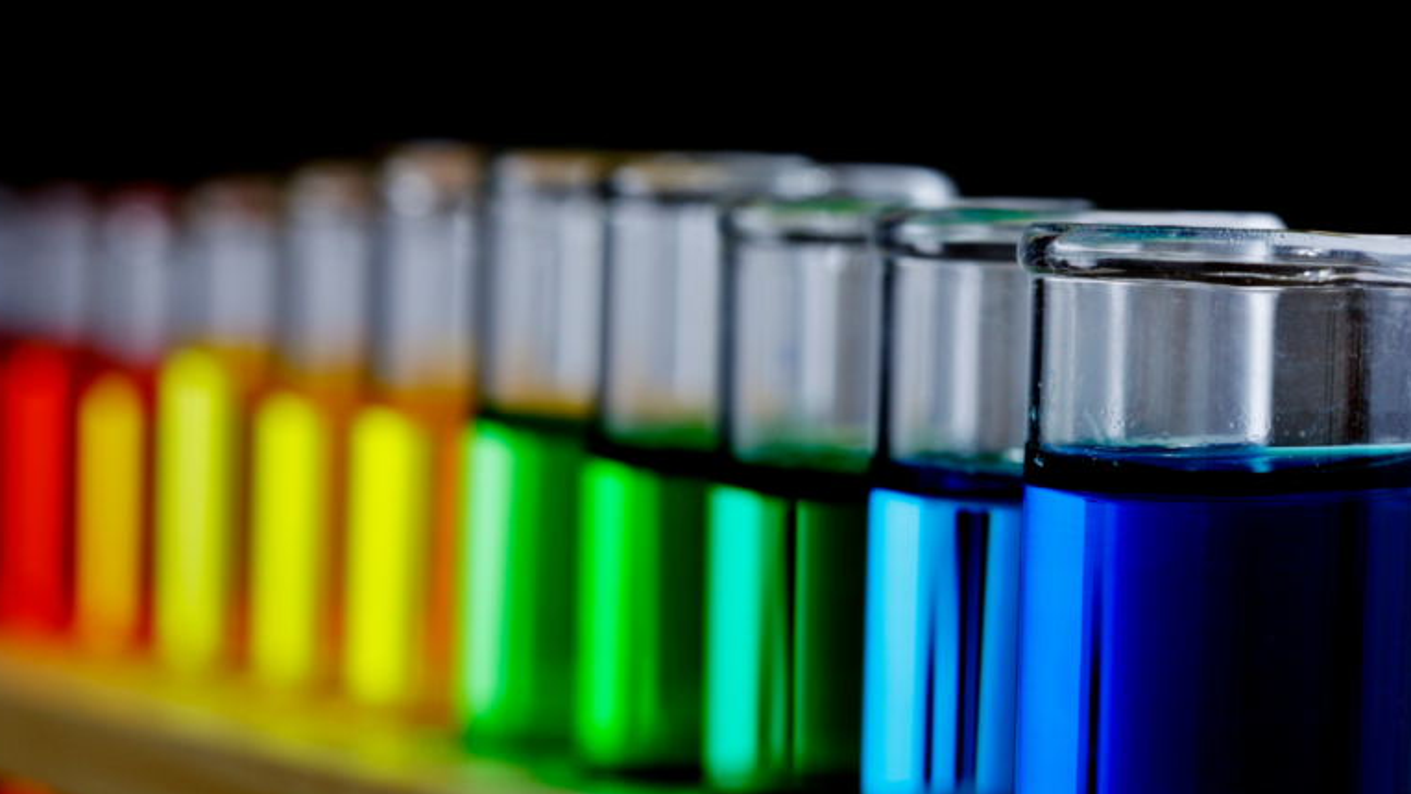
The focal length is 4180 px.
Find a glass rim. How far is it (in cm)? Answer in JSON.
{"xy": [1247, 255], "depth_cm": 17.9}
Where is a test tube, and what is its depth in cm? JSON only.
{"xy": [1234, 556], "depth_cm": 17.8}
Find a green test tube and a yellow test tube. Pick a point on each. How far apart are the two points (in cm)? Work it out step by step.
Green test tube: pixel (795, 493), depth ≈ 20.7 cm
Yellow test tube: pixel (414, 433), depth ≈ 24.8 cm
Gap in the image plane ≈ 2.0 cm
Depth gap = 24.8 - 20.7 = 4.1 cm
Distance = √(gap in the image plane² + depth gap²) = √(2.0² + 4.1²) = 4.6 cm
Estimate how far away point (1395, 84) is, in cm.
23.6
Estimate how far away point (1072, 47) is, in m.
0.257
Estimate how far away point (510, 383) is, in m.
0.235
